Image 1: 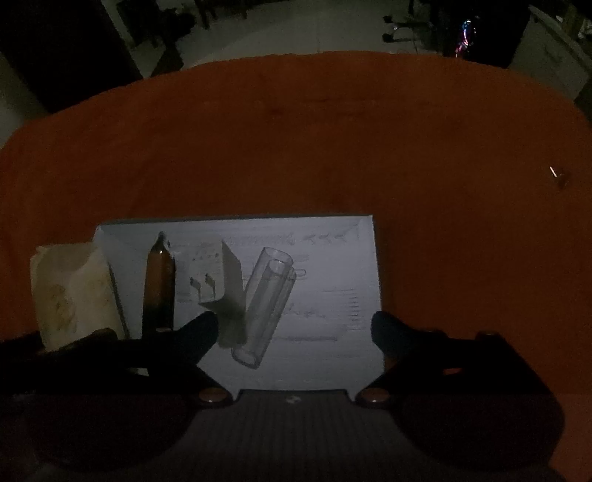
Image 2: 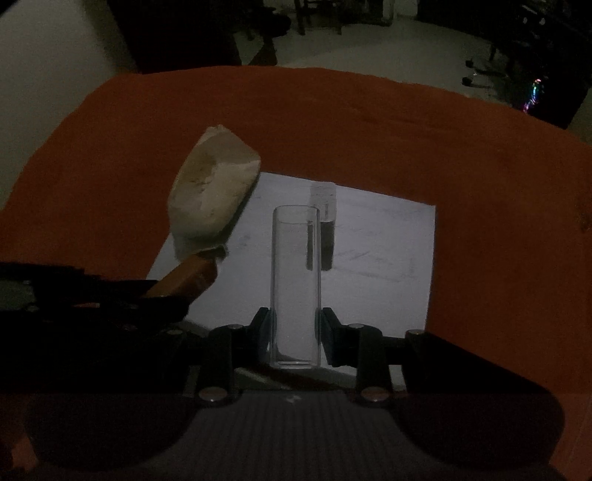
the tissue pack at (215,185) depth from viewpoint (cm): 35.5
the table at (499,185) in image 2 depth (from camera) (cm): 38.3
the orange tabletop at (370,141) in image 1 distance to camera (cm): 32.8
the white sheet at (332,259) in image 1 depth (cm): 25.5
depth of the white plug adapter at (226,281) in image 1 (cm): 20.0
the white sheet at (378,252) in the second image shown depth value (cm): 33.8
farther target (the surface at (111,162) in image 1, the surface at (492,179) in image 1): surface at (111,162) in image 1
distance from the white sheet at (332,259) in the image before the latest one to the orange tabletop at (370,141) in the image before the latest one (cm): 17.8
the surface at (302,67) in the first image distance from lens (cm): 40.1
